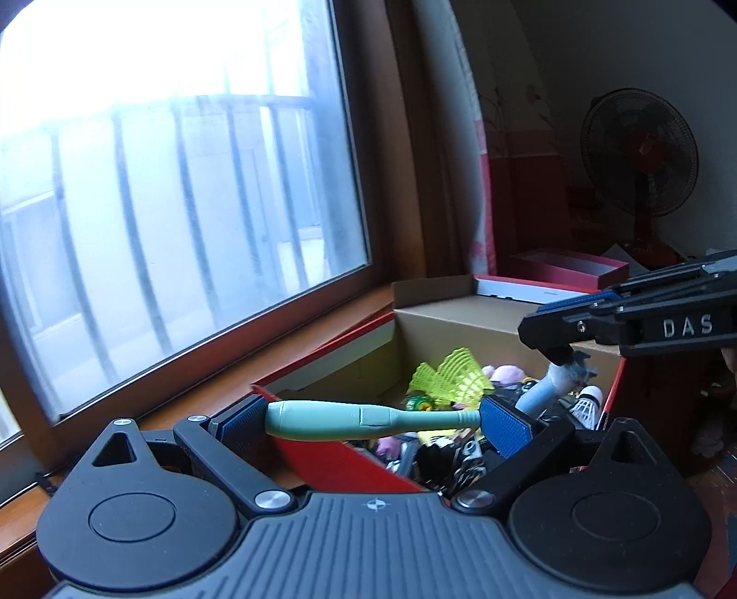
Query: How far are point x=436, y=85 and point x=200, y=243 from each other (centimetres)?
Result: About 58.8 cm.
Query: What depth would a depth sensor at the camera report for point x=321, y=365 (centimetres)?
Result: About 42.9 cm.
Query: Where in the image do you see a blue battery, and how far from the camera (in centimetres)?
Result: No blue battery visible.
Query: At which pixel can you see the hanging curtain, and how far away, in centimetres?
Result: x=479, y=184, 66.2 cm
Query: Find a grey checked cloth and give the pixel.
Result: Not visible.
